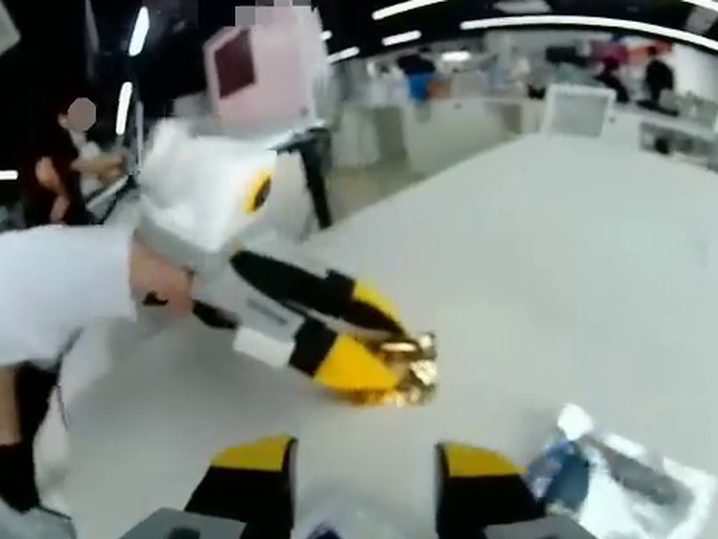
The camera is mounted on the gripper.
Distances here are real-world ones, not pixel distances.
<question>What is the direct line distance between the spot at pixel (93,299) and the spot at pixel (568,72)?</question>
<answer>153.6 inches</answer>
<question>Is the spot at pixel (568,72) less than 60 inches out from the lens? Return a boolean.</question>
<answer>false</answer>
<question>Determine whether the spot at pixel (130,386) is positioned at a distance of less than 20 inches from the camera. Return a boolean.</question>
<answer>true</answer>
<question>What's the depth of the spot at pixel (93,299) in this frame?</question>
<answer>6.6 inches</answer>
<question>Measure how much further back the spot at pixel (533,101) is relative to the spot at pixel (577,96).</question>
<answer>29.4 inches</answer>
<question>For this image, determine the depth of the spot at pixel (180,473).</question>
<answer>6.2 inches</answer>
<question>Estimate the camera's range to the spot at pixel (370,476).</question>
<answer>5.7 inches</answer>
